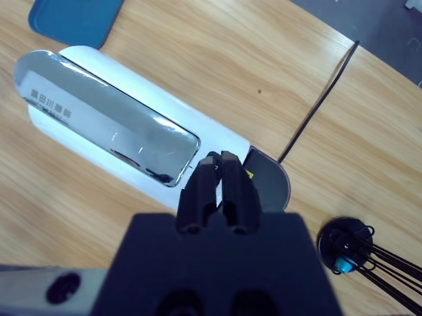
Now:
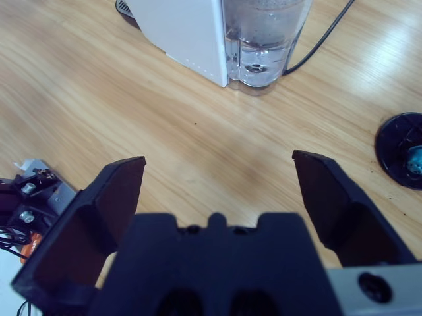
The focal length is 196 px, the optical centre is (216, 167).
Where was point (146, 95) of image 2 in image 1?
[139, 206]
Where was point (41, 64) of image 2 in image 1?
[25, 172]
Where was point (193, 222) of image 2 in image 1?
hidden
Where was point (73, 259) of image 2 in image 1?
on the gripper
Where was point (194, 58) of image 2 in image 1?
hidden
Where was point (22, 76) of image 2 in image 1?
[8, 184]
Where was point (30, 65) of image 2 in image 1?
[12, 172]
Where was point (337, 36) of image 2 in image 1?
[296, 150]
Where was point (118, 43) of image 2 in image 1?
hidden
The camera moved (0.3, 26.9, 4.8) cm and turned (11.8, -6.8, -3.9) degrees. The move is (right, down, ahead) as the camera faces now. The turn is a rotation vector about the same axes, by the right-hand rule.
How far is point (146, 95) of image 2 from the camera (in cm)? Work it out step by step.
Same point in image 1: (139, 206)
Lens distortion: small
Without the rotation = (139, 206) rotated by (-11.8, 6.8, 3.9) degrees = (157, 243)
Parallax in y = 243 - 95 = 148 px
Pixels from centre = 243 - 167 = 76 px
Depth = (focal length · move down - pixels from centre · move ahead) / parallax = (196 · 26.9 - 76 · 4.8) / 148 = (5272.4 - 364.8) / 148 = 4907.6 / 148 = 33.2 cm
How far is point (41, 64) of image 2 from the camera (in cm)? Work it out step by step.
Same point in image 1: (25, 172)
Lens distortion: too large to triangulate
Estimated depth ≈ 36.9 cm
